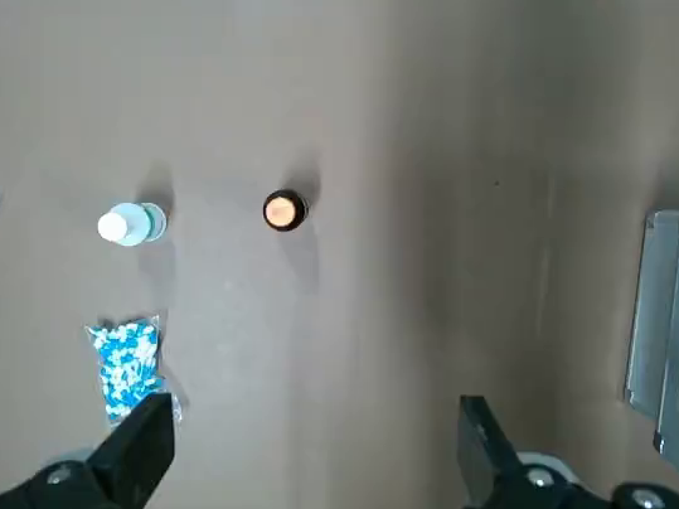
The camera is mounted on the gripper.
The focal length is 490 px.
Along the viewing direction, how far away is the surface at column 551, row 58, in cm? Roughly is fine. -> 58 centimeters
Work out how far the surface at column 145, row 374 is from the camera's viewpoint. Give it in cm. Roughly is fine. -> 60 centimeters
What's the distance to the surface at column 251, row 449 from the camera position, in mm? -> 623 millimeters
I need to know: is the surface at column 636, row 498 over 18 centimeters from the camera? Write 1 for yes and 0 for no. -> 0
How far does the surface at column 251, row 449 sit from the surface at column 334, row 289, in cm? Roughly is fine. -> 23 centimeters
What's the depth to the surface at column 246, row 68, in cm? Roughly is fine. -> 57 centimeters
